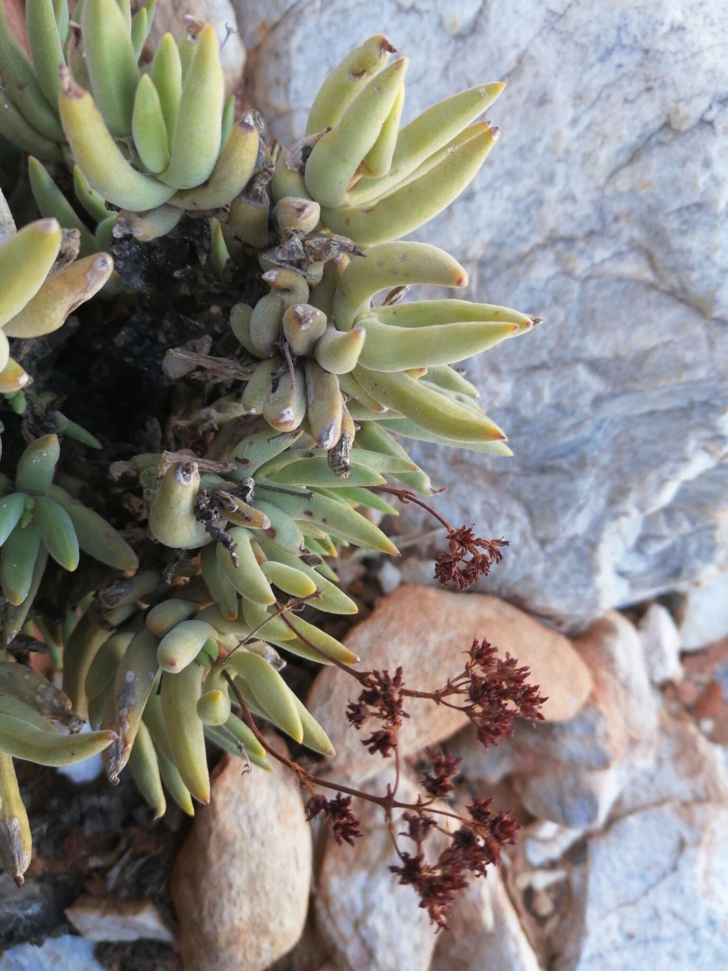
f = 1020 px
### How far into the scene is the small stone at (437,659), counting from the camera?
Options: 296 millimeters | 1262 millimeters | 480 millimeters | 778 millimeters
480 millimeters

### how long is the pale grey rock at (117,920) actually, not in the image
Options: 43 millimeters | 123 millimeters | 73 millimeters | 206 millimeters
43 millimeters

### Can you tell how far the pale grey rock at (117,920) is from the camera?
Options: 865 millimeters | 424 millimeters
424 millimeters

